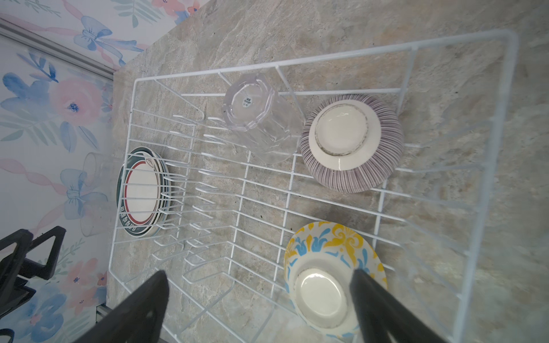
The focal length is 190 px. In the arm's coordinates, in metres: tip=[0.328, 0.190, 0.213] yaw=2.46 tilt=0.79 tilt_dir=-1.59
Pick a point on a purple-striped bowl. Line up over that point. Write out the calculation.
Purple-striped bowl: pixel (350, 143)
Going straight down, the gripper lands at: (324, 233)
Gap right in the image ≈ 0.036 m
Gap up in the image ≈ 0.086 m
Image right, in the arm's axes = (cos(yaw), sin(yaw)) = (cos(2.46), sin(2.46)) = (-0.777, 0.630)
Image up, in the arm's axes = (-sin(yaw), cos(yaw)) = (-0.630, -0.777)
Move = gap right × image right + gap up × image up = 0.036 × (-0.777, 0.630) + 0.086 × (-0.630, -0.777) = (-0.082, -0.044) m
Goal = tip + move = (0.328, 0.190) + (-0.082, -0.044) = (0.246, 0.146) m
Length of the move = √((-0.082)² + (-0.044)²) = 0.093 m
Lined up to begin with (within 0.02 m)? 0.093 ≥ 0.02, so no
